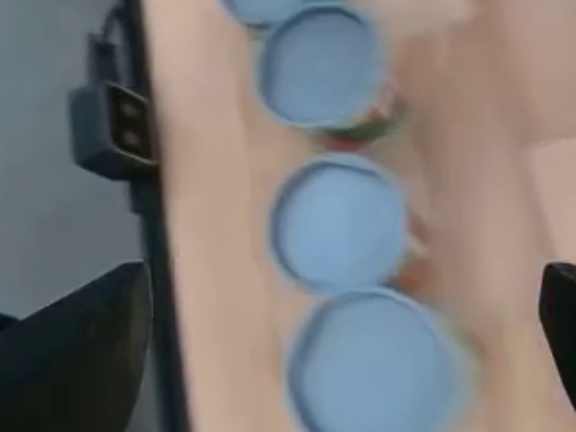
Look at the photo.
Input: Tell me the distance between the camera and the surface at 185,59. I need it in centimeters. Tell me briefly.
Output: The depth of the surface at 185,59 is 39.5 cm.
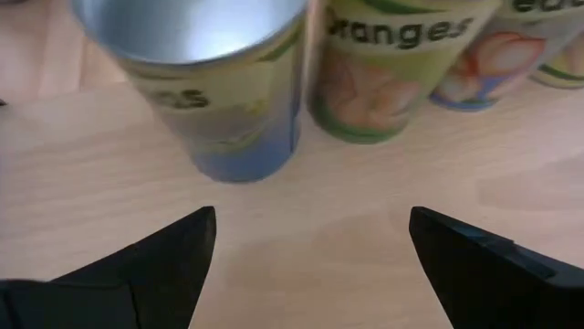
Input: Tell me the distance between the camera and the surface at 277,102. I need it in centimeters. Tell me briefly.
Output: The depth of the surface at 277,102 is 10.8 cm.
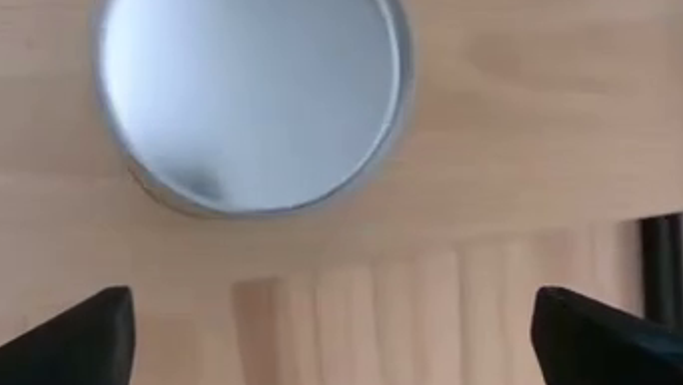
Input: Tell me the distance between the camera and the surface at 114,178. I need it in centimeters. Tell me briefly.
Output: The depth of the surface at 114,178 is 21.6 cm.
